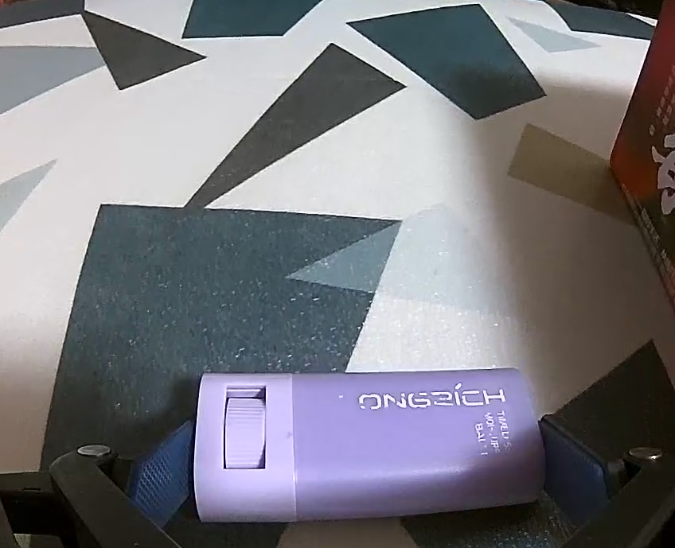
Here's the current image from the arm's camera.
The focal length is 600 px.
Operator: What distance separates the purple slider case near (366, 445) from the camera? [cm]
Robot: 13.4 centimeters.
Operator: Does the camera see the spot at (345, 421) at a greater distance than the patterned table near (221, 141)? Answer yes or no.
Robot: No.
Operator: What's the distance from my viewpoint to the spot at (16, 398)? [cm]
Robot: 16.9 centimeters.
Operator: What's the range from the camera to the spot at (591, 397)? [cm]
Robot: 17.9 centimeters.
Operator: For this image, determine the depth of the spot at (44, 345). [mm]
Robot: 183 millimeters.
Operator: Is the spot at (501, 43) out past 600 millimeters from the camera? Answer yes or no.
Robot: No.
